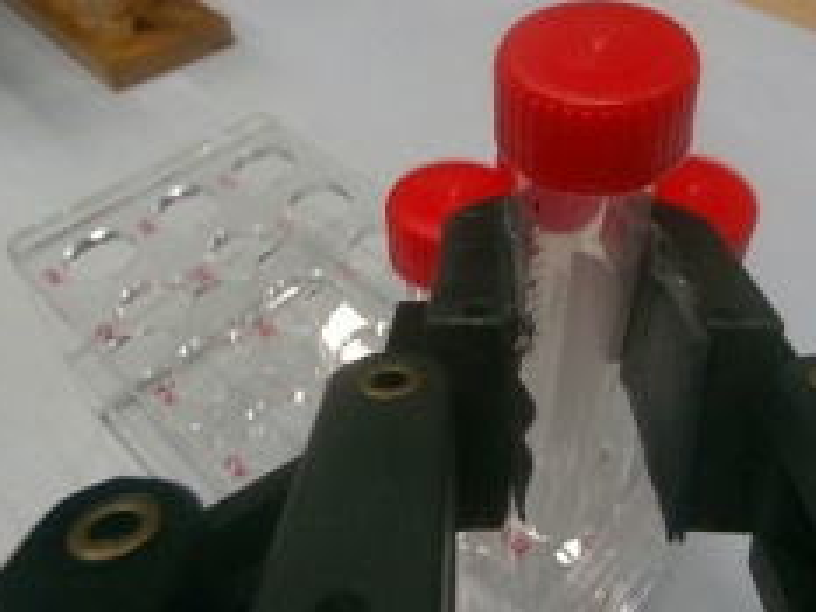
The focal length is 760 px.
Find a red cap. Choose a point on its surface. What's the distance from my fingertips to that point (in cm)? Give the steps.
Where the fingertips would meet: at (556, 267), depth ≈ 11.2 cm
Red cap: at (597, 57), depth ≈ 6.4 cm
Ahead = object depth - fingertip depth = 6.4 - 11.2 = -4.8 cm
Right of the fingertips ≈ 0.0 cm
Down from the fingertips ≈ -2.0 cm
Distance = √(ahead² + right² + down²) = √((-4.8)² + 0.0² + (-2.0)²) = 5.2 cm
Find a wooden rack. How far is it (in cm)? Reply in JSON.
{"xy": [138, 29], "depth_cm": 37.7}
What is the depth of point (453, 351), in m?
0.075
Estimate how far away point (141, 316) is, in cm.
17.0
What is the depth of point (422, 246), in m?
0.095
